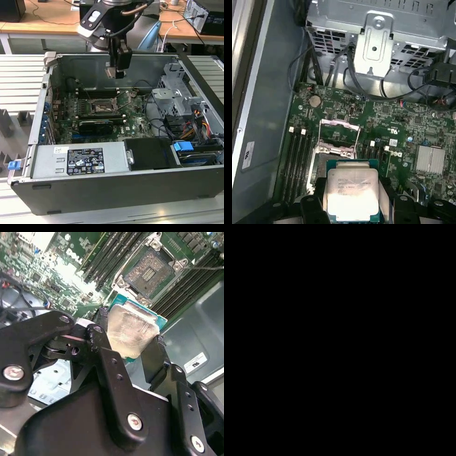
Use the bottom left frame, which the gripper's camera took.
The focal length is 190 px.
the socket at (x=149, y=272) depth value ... 27.4 cm.
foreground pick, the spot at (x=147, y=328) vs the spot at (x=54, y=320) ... The spot at (x=54, y=320).
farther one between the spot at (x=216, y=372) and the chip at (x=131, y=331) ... The spot at (x=216, y=372).
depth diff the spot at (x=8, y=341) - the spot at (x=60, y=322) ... -2.8 cm.
